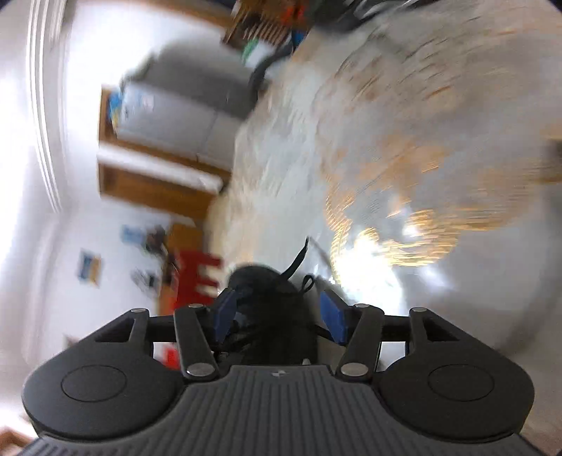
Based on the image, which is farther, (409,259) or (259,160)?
(259,160)

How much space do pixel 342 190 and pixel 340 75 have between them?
0.191 m

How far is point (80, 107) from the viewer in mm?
2041

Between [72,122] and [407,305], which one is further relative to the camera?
[72,122]

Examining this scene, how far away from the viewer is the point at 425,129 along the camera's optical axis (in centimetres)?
18.8

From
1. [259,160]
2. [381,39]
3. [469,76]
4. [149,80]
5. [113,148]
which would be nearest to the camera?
[469,76]

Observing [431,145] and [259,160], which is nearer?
[431,145]

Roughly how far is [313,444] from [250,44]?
1.878m

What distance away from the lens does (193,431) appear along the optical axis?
1.37 inches

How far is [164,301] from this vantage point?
11.145 ft

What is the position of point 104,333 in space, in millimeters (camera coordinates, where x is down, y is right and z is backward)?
(33, -55, -65)

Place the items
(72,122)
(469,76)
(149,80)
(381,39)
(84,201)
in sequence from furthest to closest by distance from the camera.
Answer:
(84,201)
(72,122)
(149,80)
(381,39)
(469,76)

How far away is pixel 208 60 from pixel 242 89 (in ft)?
1.475

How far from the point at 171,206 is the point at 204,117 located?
92.36 inches

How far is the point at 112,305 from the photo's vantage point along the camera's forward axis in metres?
3.210

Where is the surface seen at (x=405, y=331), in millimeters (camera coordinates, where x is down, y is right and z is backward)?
(36, 44, -79)

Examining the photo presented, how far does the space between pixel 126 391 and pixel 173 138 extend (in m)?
2.258

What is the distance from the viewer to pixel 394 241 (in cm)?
20.1

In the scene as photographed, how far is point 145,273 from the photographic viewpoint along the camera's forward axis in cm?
362.5

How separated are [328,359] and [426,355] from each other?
19.1 centimetres

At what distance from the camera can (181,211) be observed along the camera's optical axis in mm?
3942

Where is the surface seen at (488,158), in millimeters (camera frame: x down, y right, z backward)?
(-49, 145, -134)

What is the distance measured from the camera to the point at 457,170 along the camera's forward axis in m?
0.157
